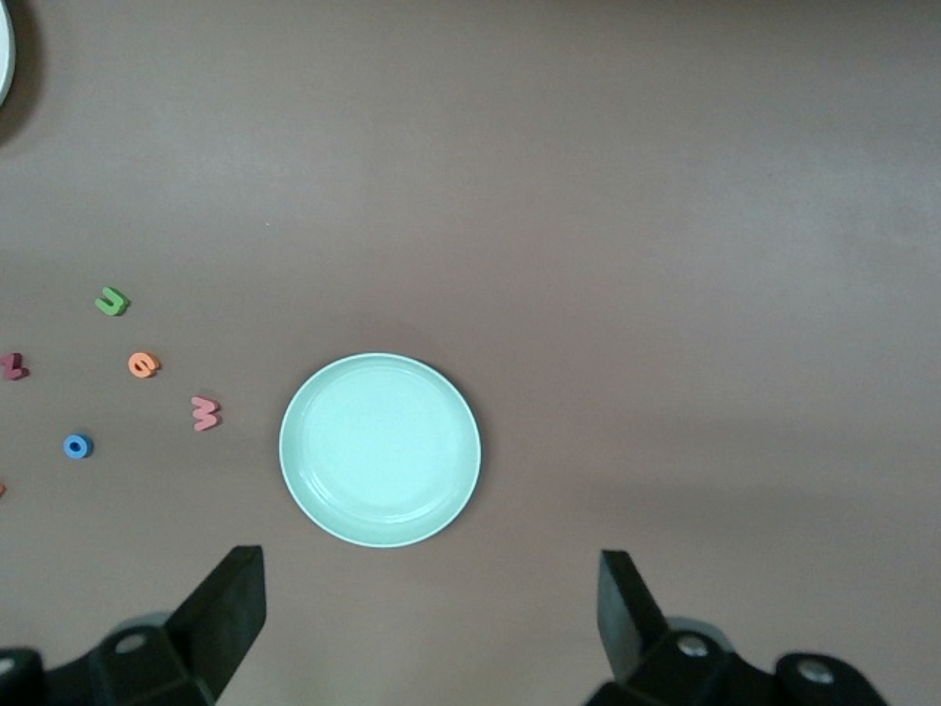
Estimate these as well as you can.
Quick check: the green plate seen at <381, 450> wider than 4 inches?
Yes.
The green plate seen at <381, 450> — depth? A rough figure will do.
58 centimetres.
